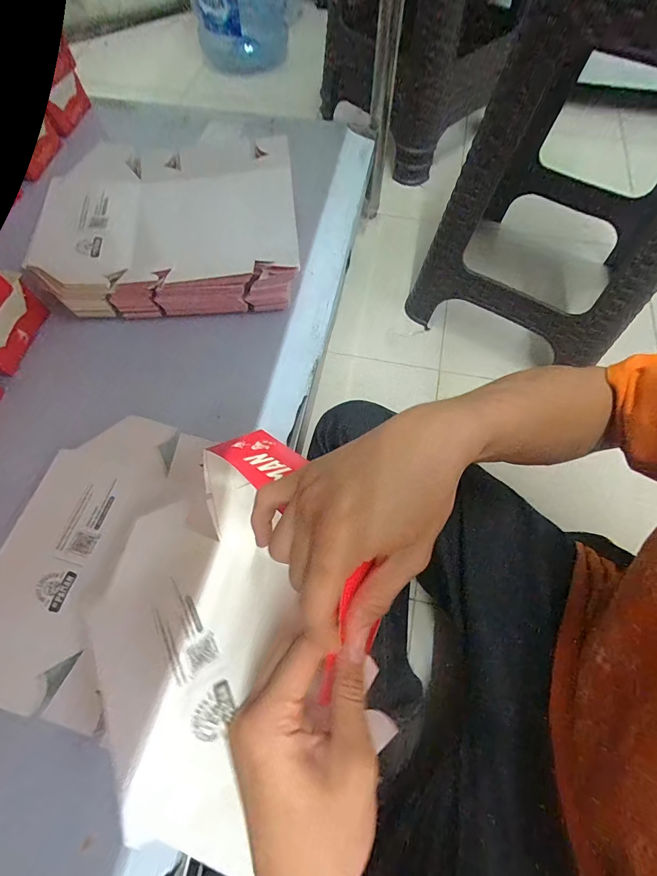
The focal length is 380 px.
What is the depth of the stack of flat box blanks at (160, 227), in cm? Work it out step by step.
Edges: (25, 255), (299, 247)
True size ≈ 39.0 cm
Size in the image = √((299 - 25)² + (255 - 247)²) = 274 px
Distance = focal length · true size / size in the image = 380 · 39.0 / 274 = 54.1 cm
